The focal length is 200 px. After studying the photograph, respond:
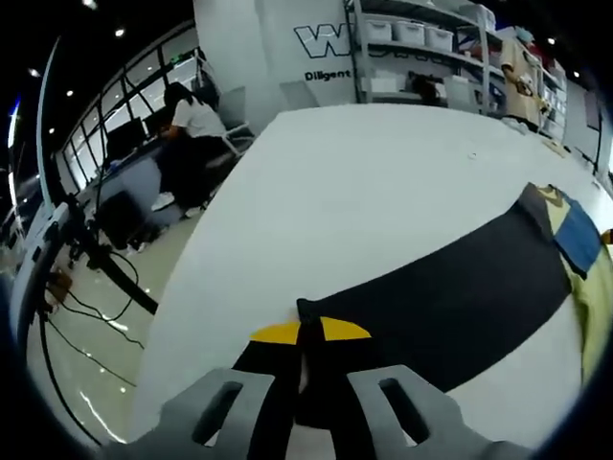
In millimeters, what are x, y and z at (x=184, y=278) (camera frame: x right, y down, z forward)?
(-131, 50, 176)

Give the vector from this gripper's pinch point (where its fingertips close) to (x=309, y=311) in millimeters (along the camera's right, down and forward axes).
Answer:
(2, 5, 4)

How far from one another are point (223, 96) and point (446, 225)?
205.4cm

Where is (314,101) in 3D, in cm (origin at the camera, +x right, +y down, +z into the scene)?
(3.2, -121.9, 165.5)

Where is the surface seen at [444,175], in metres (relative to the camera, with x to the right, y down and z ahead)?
(0.193, -0.078, 0.241)

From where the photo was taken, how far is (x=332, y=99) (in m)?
2.043

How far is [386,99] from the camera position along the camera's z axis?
5.095 ft

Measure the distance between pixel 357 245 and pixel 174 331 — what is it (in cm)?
18.3

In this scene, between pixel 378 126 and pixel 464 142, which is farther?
pixel 378 126

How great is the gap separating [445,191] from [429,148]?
157mm

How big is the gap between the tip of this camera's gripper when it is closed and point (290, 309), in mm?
23

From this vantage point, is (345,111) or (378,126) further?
(345,111)

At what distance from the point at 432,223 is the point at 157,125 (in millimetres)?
3512

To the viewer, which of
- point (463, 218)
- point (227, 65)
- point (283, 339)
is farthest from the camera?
point (227, 65)

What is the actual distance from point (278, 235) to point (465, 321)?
18.4cm

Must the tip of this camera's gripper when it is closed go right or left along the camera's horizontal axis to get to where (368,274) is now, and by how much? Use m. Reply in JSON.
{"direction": "right", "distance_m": 0.047}

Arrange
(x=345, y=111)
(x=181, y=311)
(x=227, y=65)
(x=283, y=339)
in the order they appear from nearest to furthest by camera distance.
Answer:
(x=283, y=339), (x=181, y=311), (x=345, y=111), (x=227, y=65)

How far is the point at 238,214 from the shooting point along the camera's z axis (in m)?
0.242

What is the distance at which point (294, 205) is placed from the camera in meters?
0.236

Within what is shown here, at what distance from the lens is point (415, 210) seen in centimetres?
19.8

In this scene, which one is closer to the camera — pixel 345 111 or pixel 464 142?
pixel 464 142

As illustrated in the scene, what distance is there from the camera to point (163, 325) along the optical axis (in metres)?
0.136

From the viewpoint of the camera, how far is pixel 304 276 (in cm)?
16.2

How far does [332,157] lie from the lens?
32.2 cm

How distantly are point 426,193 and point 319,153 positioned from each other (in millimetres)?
198

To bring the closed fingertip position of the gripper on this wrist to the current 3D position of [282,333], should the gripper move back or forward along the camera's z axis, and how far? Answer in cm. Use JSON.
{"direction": "back", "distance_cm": 3.2}

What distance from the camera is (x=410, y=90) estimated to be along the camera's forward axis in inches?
64.53
